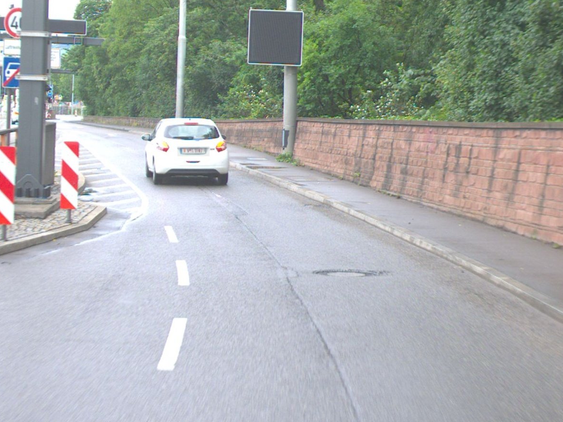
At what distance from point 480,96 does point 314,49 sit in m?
13.6

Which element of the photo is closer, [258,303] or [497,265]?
[258,303]

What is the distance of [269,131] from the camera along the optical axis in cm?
5232

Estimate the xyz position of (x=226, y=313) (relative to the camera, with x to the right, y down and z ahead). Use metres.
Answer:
(-0.53, 0.98, 15.82)

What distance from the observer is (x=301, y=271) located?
65.7 feet

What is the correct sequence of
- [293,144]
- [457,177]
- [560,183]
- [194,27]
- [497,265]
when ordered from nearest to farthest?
[497,265] < [560,183] < [457,177] < [293,144] < [194,27]

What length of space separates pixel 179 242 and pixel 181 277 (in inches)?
197

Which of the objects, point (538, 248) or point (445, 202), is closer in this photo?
point (538, 248)

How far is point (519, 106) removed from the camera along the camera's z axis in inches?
1077

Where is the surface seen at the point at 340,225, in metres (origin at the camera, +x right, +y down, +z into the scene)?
(0.98, 0.25, 27.21)

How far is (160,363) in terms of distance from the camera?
12.4 m

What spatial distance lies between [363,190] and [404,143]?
6.69ft

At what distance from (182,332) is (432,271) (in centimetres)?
642

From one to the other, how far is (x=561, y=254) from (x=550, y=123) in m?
5.06

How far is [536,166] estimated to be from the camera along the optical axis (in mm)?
23300

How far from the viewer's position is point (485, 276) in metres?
18.8

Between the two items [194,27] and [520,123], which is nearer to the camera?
[520,123]

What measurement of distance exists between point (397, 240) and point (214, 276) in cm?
606

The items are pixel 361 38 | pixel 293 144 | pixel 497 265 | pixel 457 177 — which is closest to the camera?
pixel 497 265

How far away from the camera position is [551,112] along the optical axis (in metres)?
25.8

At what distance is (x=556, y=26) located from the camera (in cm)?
2589

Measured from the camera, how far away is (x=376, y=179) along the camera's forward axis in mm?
35282

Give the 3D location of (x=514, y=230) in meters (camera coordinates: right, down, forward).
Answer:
(3.44, 0.29, 24.11)
